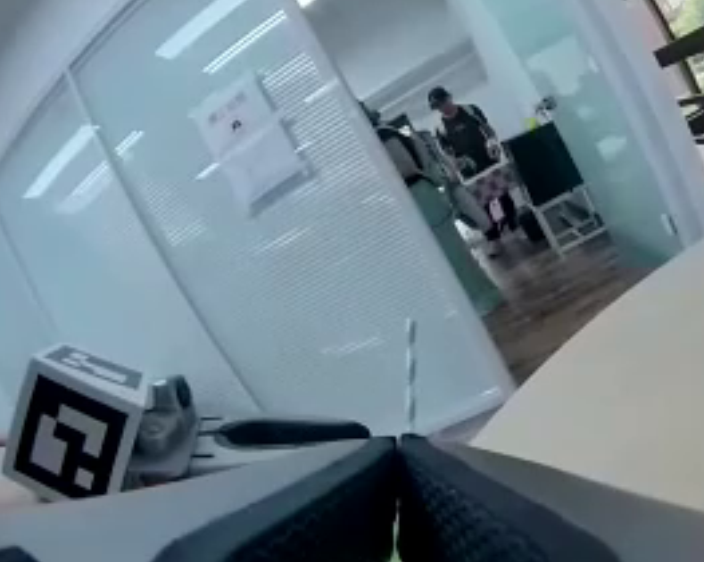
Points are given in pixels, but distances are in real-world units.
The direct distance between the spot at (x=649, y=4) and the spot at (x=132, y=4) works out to 5.6 m.
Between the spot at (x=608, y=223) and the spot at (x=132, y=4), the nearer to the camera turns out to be the spot at (x=132, y=4).
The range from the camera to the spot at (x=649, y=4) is 3.6 m.
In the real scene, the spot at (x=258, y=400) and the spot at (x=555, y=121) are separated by 2.2 m, point to point.
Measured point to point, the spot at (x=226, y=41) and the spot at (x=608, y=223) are 2.2 m apart.
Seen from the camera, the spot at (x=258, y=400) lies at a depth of 2.0 m.
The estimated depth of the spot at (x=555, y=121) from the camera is 2.0 m.
